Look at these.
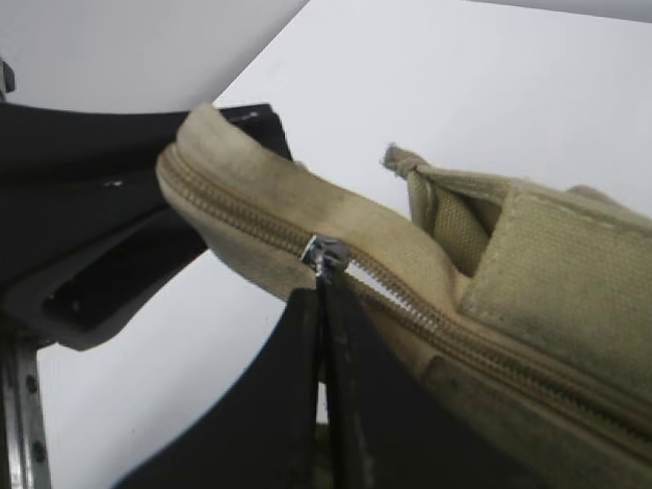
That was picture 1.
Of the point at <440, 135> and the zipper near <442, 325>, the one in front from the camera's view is the zipper near <442, 325>.
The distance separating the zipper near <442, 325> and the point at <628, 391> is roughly 4.0 cm.
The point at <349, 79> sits 45.6 cm from the camera.
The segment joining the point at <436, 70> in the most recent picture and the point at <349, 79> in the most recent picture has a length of 8.1 cm.
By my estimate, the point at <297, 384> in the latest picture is 8.1 cm from the camera.
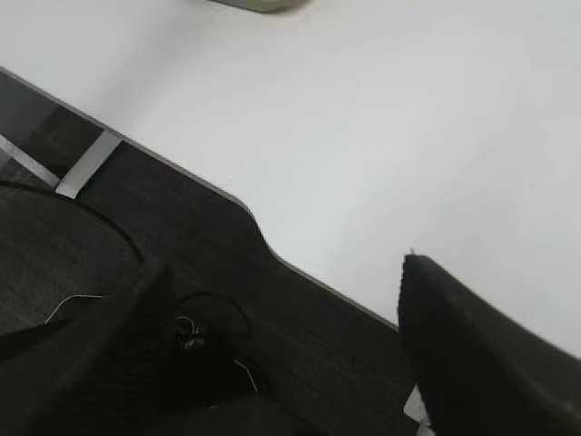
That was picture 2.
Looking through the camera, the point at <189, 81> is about 38.4 cm away.
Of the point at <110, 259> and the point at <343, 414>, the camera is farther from the point at <110, 259>.
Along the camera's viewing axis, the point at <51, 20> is 42.8 cm out.
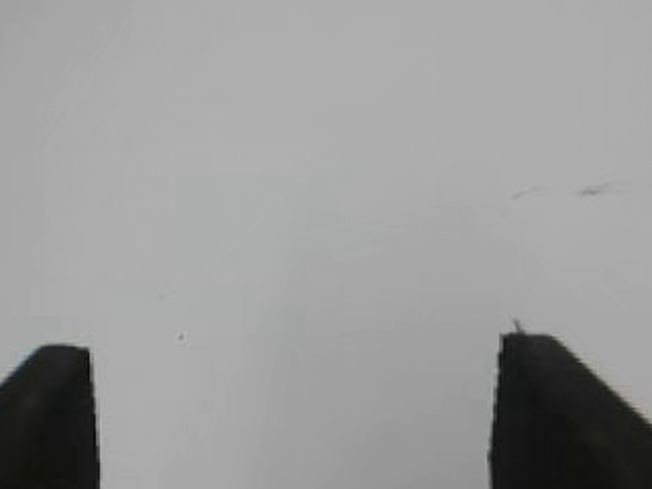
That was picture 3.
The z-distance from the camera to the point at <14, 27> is 41.5 cm.
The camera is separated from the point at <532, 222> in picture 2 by 30.1 cm.
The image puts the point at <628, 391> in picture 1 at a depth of 10.9 cm.
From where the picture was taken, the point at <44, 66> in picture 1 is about 49.5 cm away.
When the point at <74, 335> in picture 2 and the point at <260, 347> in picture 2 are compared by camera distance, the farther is the point at <260, 347> in picture 2.
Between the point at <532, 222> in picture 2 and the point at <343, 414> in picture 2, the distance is 84.6 cm.
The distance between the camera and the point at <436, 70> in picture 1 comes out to 41.5 cm.
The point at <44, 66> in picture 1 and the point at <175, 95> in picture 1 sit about 13.3 cm from each other.
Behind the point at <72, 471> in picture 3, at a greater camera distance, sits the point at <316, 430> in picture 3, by 21.2 cm.
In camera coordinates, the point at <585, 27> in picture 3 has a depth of 40.7 cm.
